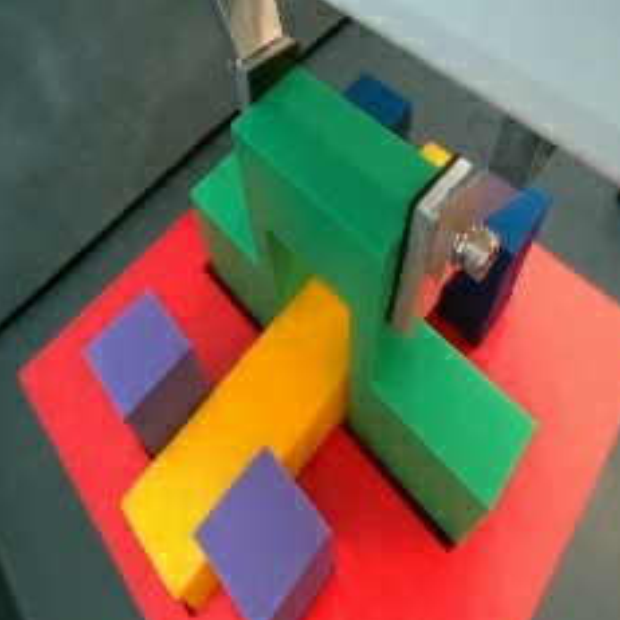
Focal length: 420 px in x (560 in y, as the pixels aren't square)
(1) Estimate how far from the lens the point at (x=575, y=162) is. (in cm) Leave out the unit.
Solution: 32.5
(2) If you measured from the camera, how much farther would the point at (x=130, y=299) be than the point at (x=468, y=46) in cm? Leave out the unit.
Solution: 16.6
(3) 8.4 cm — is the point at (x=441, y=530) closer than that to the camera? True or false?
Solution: False
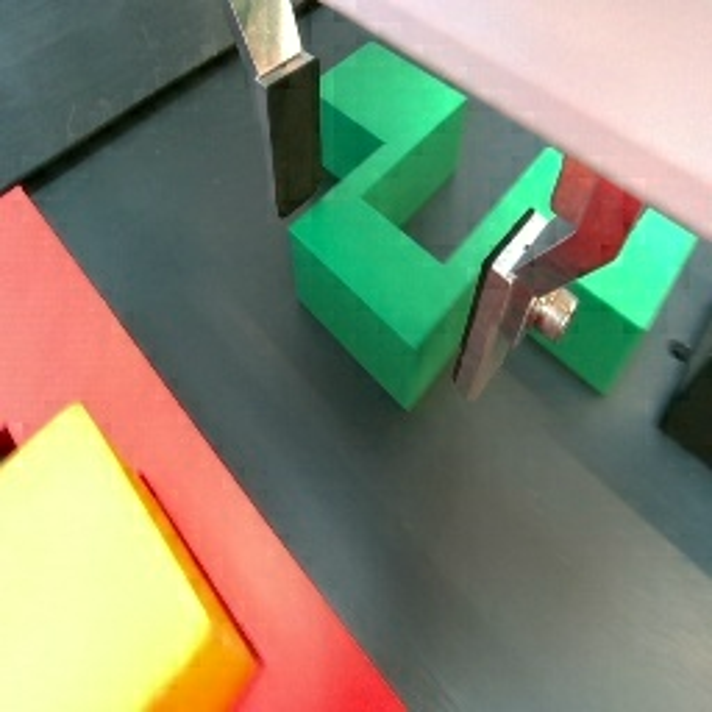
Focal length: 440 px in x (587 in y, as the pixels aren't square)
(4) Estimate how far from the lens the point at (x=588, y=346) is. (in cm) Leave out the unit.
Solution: 15.5
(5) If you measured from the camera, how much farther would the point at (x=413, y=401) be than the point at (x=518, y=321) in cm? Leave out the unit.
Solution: 3.7
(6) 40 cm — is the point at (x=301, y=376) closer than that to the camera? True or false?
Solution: True
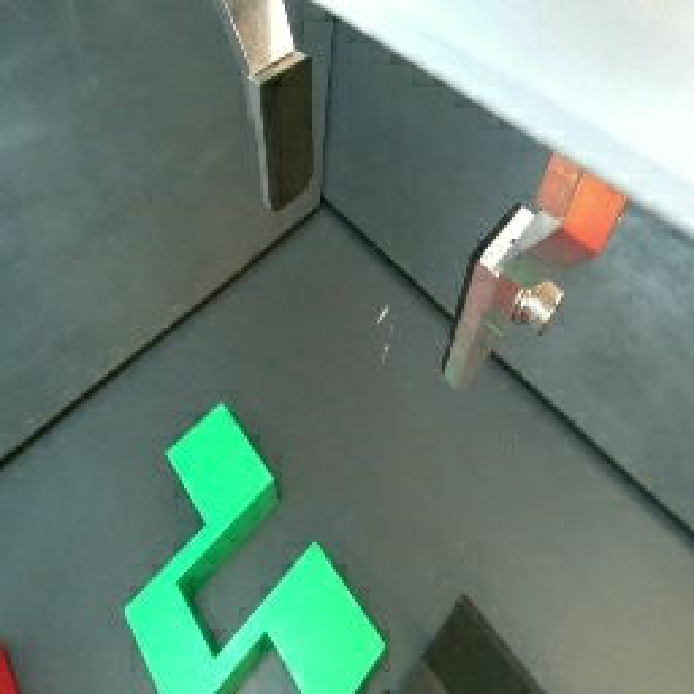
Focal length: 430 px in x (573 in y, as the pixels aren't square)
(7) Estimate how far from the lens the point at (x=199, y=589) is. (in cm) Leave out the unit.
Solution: 27.0
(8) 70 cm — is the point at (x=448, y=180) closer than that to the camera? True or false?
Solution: True
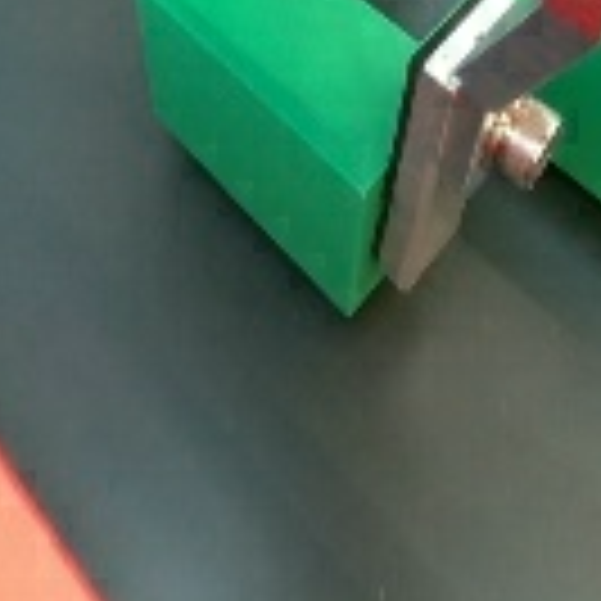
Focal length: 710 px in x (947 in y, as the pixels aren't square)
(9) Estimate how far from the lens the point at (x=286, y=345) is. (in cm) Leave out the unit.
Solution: 14.6
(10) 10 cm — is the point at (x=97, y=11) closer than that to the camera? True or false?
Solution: False
